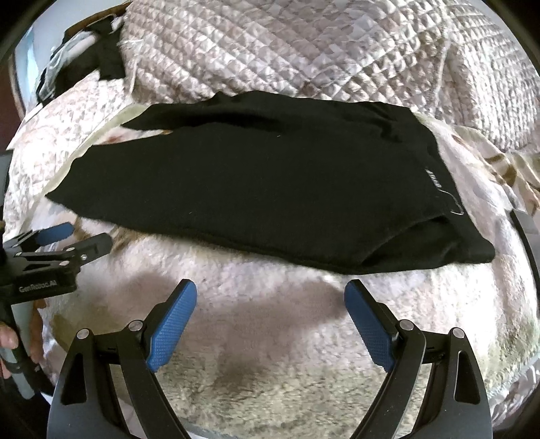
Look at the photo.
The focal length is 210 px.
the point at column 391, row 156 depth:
8 inches
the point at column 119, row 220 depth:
6 inches
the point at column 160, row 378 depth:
3 inches
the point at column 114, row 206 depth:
7 inches
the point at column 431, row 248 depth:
5 inches
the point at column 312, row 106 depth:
12 inches
